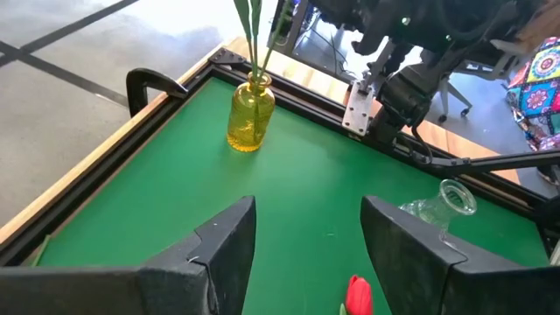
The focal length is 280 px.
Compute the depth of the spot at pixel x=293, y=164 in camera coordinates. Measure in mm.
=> 485 mm
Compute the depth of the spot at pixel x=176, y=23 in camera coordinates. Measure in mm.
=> 2179 mm
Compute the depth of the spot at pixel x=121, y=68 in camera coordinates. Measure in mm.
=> 1704 mm
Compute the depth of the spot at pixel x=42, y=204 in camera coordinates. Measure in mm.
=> 318 mm
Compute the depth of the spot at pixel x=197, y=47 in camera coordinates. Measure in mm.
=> 2059 mm
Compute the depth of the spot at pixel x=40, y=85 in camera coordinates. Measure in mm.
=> 1467 mm
